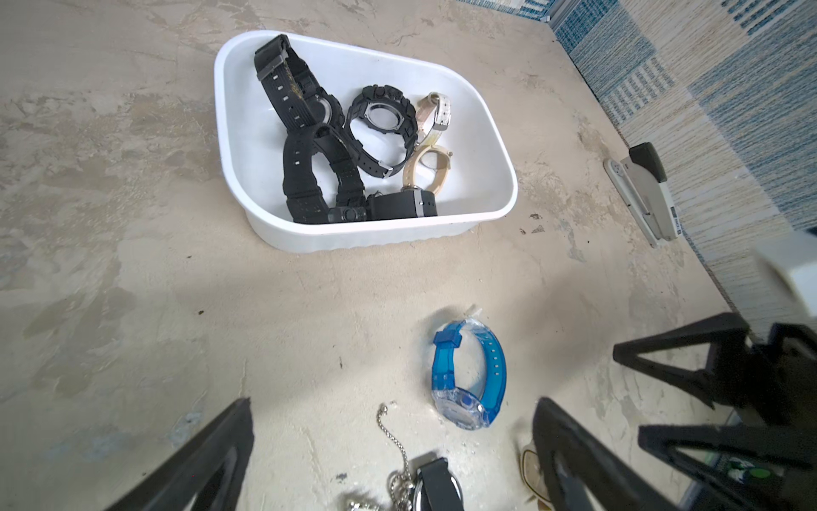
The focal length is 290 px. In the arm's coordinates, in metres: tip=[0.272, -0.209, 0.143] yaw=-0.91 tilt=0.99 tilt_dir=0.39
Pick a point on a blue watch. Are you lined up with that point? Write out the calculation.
Blue watch: pixel (472, 412)
Where the gripper would land, going straight down: (327, 406)
Offset right in the picture: about 0.096 m
Offset up in the picture: about -0.004 m
Picture right, in the arm's axes = (cos(yaw), sin(yaw)) = (cos(-0.91), sin(-0.91)) = (0.614, -0.790)
Picture up, in the arm's axes = (-sin(yaw), cos(yaw)) = (0.790, 0.614)
Move = offset right * picture right + offset up * picture up = 0.096 * (0.614, -0.790) + (-0.004) * (0.790, 0.614) = (0.056, -0.078) m
Target = tip + move = (0.272, -0.209) + (0.056, -0.078) = (0.328, -0.287) m
Distance to move = sqrt(0.056^2 + (-0.078)^2) = 0.096 m
Lined up (within 0.02 m)? 0.096 >= 0.02, so no
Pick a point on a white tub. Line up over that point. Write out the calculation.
White tub: pixel (478, 196)
Where the gripper would land, going straight down: (327, 406)
Offset right in the picture: about 0.137 m
Offset up in the picture: about 0.187 m
Picture right, in the arm's axes = (cos(yaw), sin(yaw)) = (cos(-0.91), sin(-0.91)) = (0.614, -0.790)
Picture up, in the arm's axes = (-sin(yaw), cos(yaw)) = (0.790, 0.614)
Move = offset right * picture right + offset up * picture up = 0.137 * (0.614, -0.790) + 0.187 * (0.790, 0.614) = (0.232, 0.007) m
Target = tip + move = (0.272, -0.209) + (0.232, 0.007) = (0.504, -0.202) m
Distance to move = sqrt(0.232^2 + 0.007^2) = 0.232 m
Already lined up (within 0.02 m)? 0.232 >= 0.02, so no
